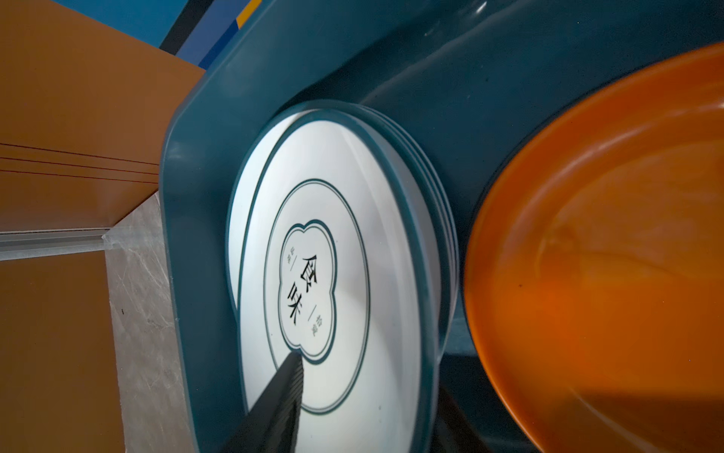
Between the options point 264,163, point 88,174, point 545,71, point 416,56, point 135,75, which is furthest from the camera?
point 88,174

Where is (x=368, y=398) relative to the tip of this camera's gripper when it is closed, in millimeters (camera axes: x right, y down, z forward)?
(8, 24, 18)

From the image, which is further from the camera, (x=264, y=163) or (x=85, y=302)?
(x=85, y=302)

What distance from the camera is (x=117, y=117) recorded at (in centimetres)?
24.1

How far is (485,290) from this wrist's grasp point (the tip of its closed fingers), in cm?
6.6

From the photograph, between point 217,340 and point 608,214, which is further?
point 217,340

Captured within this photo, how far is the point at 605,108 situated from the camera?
89 mm

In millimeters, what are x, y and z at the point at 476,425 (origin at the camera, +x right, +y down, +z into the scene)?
(65, 102, 135)

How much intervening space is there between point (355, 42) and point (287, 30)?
0.036 meters

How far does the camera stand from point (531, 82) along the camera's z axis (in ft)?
0.387

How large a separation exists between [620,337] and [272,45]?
0.199 m

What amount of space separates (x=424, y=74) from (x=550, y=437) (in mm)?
167

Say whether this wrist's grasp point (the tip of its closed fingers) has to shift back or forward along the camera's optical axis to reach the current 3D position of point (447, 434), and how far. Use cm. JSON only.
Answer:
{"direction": "back", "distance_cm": 3.5}

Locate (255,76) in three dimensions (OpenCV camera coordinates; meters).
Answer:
(-0.059, -0.080, 0.152)

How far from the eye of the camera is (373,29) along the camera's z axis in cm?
13.3

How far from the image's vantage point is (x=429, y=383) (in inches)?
2.88

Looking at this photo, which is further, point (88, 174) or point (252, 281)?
point (88, 174)

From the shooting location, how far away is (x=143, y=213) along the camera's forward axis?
1.361ft

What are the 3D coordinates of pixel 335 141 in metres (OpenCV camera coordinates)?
(-0.009, -0.037, 0.128)

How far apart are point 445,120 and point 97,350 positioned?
2.561 feet

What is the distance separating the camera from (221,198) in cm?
21.9

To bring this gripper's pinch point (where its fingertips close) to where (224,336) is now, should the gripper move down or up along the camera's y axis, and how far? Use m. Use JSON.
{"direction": "down", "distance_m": 0.036}

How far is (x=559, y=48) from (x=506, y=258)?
0.089 metres

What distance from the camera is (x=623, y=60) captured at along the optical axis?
10.1 centimetres

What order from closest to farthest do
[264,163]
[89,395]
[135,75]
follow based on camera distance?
[264,163]
[135,75]
[89,395]

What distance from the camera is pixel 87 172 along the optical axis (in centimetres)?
32.5

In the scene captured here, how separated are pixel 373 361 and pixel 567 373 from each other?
80mm
